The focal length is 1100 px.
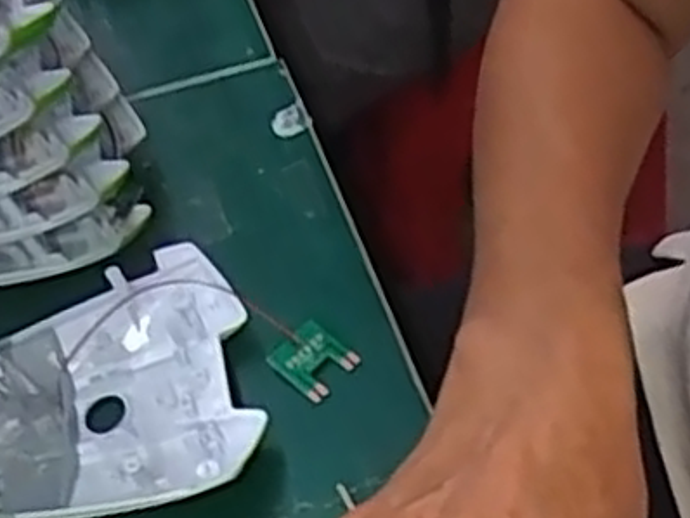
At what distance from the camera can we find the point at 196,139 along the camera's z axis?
0.496 m

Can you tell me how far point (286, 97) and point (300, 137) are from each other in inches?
1.00

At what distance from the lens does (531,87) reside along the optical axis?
370mm

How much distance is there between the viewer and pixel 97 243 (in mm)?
451

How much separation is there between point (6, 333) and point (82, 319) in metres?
0.030

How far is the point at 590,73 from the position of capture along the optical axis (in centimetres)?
37.5

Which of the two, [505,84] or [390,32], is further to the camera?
[390,32]

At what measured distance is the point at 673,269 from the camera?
537 millimetres

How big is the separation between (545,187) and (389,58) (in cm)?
48.2

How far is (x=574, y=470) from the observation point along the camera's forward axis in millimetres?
282

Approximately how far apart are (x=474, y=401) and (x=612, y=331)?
0.148 ft

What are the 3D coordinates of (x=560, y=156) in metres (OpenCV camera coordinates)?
(0.068, -0.032, 0.345)

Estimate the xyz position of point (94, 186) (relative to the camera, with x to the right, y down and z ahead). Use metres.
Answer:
(-0.100, -0.029, 0.438)

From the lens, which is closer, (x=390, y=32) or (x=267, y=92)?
(x=267, y=92)

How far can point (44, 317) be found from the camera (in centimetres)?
41.9

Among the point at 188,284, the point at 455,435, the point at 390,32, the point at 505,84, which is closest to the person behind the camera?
the point at 455,435

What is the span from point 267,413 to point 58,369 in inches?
3.33

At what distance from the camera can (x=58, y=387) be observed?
408 millimetres

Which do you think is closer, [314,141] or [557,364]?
[557,364]

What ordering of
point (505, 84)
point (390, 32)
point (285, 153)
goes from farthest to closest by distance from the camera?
point (390, 32) > point (285, 153) > point (505, 84)

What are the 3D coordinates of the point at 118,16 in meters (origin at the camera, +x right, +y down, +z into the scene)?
(-0.121, -0.130, 0.584)

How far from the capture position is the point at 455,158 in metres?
1.012

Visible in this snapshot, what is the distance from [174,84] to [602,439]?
306 millimetres
